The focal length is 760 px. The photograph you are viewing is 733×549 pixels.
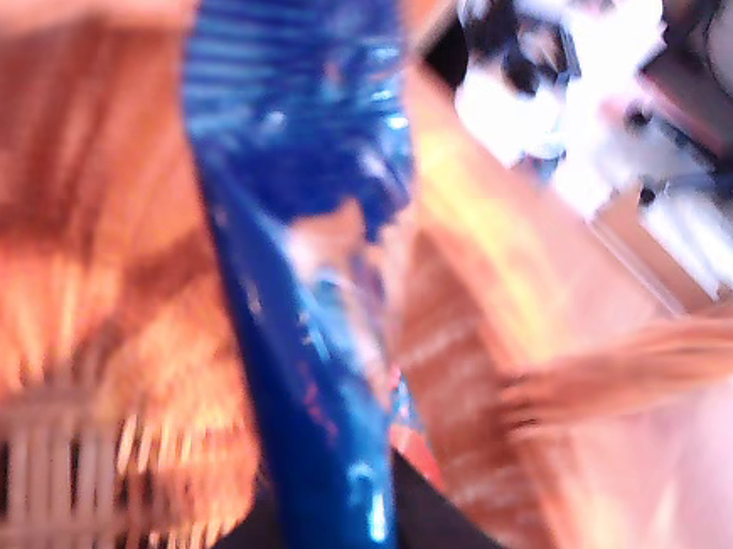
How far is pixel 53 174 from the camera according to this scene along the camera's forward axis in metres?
0.224

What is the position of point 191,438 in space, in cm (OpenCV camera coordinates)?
(-5.5, 5.2, 23.6)

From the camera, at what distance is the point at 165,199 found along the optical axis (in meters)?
0.243

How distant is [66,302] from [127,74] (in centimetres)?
7.8

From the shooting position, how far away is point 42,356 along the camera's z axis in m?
0.226

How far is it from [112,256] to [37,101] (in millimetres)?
65

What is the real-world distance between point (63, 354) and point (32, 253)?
0.034 metres

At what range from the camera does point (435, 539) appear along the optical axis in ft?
0.301

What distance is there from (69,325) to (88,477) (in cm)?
4.9

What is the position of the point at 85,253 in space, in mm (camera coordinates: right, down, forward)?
(-93, -7, 247)

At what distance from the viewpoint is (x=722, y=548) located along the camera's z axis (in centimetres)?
35.4

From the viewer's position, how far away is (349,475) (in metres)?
0.081

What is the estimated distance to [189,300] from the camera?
26.3 cm

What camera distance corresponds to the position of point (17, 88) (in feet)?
0.637

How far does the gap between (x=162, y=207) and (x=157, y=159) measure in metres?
0.019

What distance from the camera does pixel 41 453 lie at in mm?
212

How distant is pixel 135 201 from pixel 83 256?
0.027 meters

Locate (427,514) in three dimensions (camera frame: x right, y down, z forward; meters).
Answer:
(0.008, 0.031, 0.098)
